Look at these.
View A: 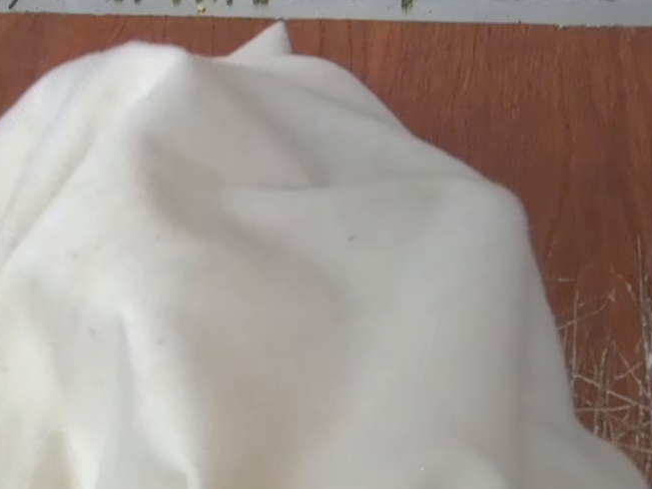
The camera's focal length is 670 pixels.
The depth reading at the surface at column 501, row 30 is 32.7 cm.
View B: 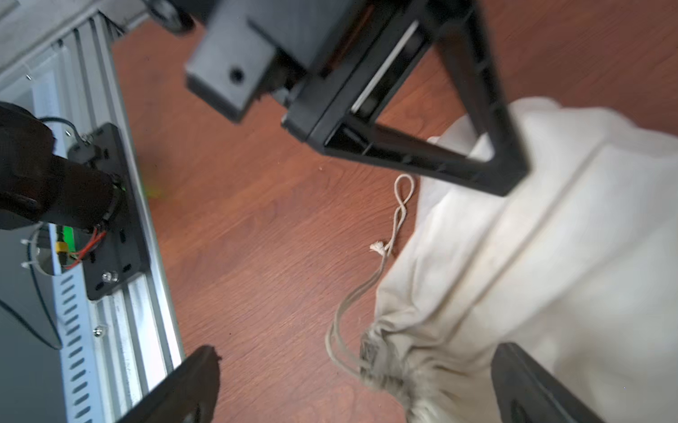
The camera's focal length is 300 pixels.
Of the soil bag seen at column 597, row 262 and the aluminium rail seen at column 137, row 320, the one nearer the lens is the soil bag.
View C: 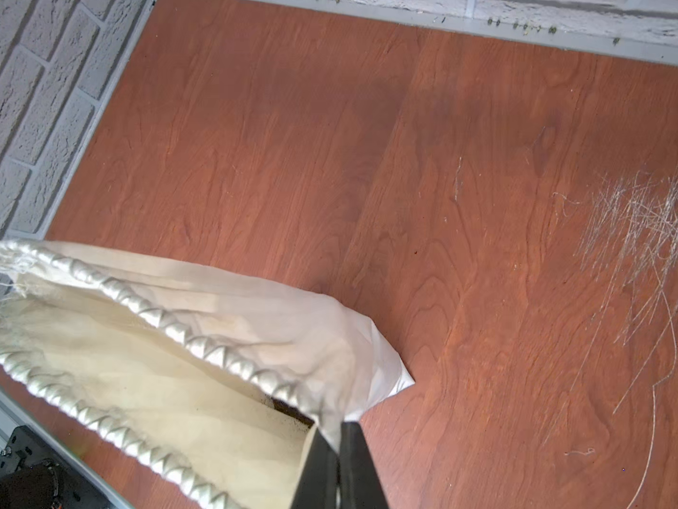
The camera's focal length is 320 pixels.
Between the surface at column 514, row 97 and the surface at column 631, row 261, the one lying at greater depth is the surface at column 514, row 97.
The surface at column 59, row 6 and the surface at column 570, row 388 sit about 88.9 cm from each other.
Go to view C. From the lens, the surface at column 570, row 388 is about 32.2 cm away.
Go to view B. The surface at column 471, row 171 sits 11.2 cm from the camera.
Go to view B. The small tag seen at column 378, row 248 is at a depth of 27.1 cm.
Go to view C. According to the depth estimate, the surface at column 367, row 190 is 42.1 cm from the camera.
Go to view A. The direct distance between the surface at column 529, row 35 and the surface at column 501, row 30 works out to 1.1 cm.
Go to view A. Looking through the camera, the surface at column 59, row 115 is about 10.2 cm away.
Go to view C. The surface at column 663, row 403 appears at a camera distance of 30.2 cm.
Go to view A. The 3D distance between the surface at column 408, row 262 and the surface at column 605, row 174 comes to 20.6 cm.
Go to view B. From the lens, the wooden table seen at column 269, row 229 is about 30.7 cm away.
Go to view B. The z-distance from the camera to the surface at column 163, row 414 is 7.1 cm.
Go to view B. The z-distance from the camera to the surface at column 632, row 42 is 24.5 cm.
